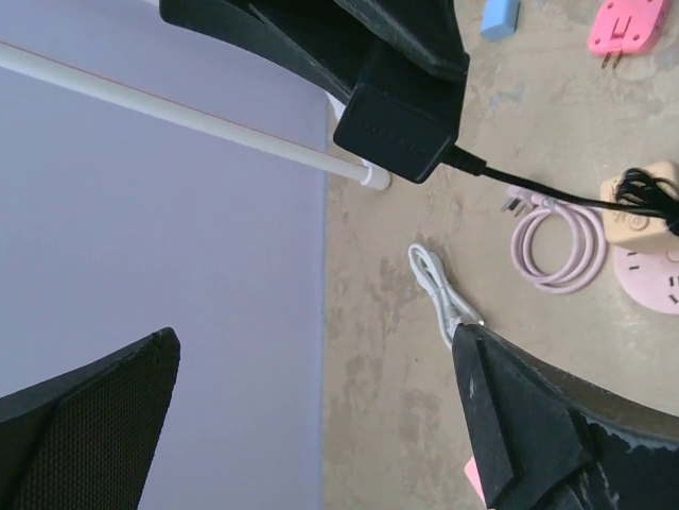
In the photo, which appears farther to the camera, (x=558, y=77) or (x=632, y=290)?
(x=558, y=77)

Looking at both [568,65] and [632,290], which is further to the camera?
[568,65]

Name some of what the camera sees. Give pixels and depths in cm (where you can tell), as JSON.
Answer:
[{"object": "plug", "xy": [401, 128], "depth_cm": 14.2}, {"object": "pink coiled cable", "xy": [558, 239]}]

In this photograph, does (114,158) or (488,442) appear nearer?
(488,442)

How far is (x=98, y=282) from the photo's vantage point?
27.85 inches

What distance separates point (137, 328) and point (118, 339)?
0.031 m

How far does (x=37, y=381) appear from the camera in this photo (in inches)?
25.19

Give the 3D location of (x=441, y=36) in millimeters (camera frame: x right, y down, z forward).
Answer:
(33, -70, 146)

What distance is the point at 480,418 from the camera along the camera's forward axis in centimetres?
12.3

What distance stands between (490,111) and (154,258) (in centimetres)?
56.7

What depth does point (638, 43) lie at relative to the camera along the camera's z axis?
431 millimetres

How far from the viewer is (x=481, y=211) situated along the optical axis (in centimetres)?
58.2

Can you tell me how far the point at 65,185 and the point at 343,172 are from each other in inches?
17.03

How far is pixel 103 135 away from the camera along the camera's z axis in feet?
2.487

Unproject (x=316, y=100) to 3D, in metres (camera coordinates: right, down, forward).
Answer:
(-0.050, -0.346, 1.025)

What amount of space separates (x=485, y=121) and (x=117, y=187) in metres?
0.583

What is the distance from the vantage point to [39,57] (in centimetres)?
48.8

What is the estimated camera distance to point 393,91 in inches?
5.43
